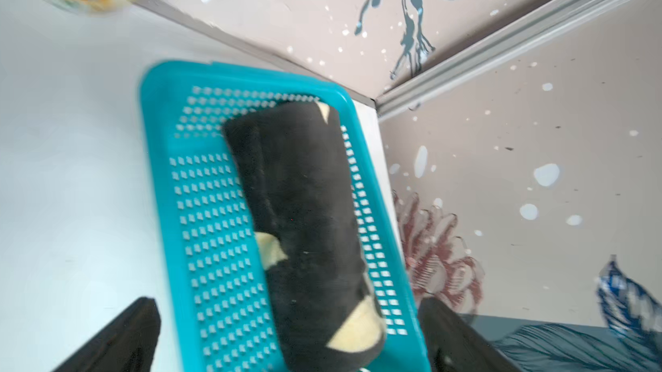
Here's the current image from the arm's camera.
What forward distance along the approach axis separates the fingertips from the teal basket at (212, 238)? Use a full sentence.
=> Depth-wise, along the approach, the teal basket at (212, 238) lies in front of the fingers by 16.7 cm.
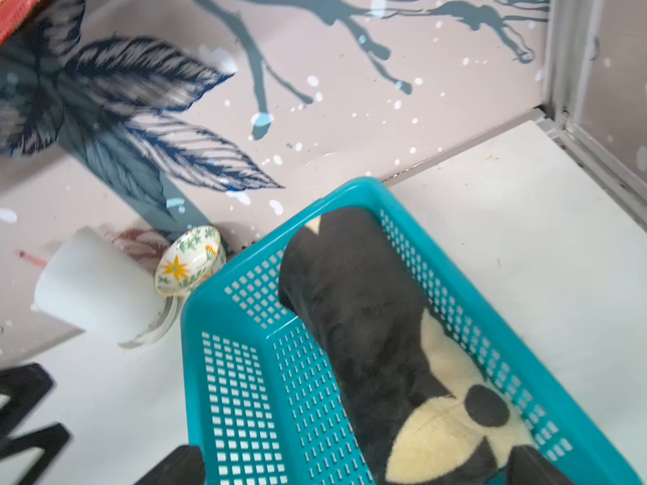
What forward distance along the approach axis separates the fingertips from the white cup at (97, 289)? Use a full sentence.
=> Depth-wise, along the approach, the white cup at (97, 289) lies in front of the fingers by 29.0 cm.
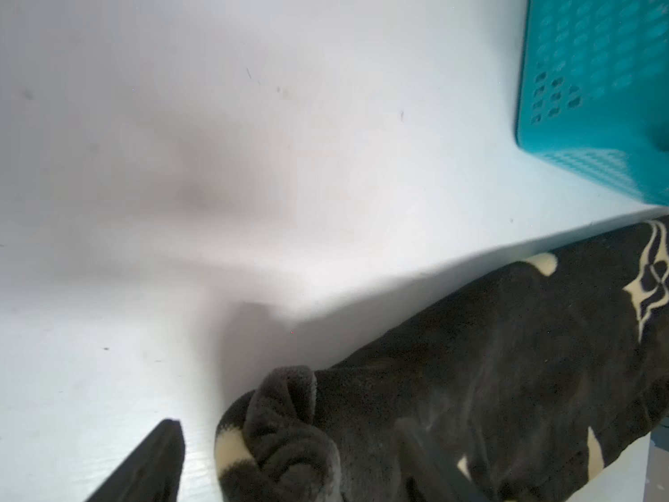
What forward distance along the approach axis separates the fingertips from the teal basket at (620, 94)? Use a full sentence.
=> Depth-wise, along the approach, the teal basket at (620, 94) lies in front of the fingers by 15.5 cm.
